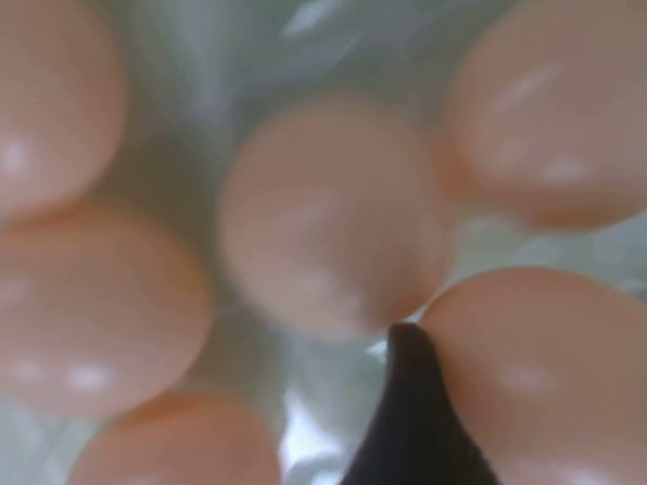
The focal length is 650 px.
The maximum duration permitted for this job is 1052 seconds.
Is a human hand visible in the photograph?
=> No, there is no human hand in view.
What's the depth to the egg near [548, 393]?
=> 103 millimeters
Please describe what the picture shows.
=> The picture shows several smooth, light-brown, egg-shaped objects on a pale, shiny surface, with a dark, narrow object protruding from the bottom edge.
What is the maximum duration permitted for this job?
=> 1052 seconds.
What distance is there between the surface at [576, 424] and the egg near [548, 393]?
=> 6 millimeters
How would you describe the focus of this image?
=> Mostly soft and blurry.
